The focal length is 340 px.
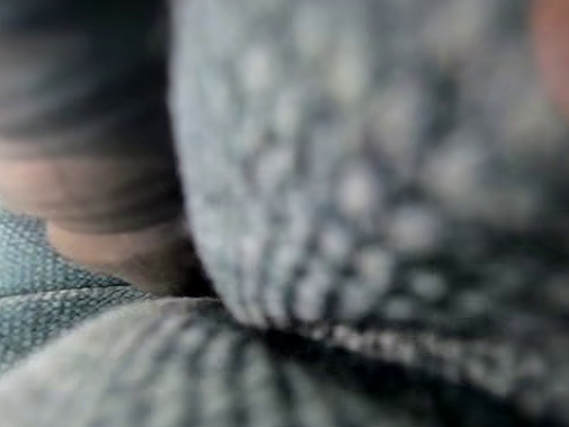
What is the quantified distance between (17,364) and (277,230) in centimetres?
6.3

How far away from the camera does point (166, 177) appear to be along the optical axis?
6.1 cm

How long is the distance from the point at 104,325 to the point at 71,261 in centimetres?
2.4

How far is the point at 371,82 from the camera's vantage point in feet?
0.118

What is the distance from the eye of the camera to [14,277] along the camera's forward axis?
75mm

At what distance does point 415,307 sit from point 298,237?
1.7cm

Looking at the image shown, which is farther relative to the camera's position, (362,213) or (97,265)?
(97,265)

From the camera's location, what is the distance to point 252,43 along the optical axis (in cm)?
3.8

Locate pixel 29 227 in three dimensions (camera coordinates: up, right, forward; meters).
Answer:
(-0.003, -0.059, 0.078)

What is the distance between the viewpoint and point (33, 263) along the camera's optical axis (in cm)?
7.5

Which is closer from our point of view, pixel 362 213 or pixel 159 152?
pixel 362 213

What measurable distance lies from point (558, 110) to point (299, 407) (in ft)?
0.191

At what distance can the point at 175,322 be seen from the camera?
52 mm

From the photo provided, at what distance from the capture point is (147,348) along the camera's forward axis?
4.7 centimetres

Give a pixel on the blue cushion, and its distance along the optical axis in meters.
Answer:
(380,184), 0.038 meters

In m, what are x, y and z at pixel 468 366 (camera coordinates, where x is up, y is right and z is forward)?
(-0.018, 0.022, 0.040)

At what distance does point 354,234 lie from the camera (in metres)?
0.040
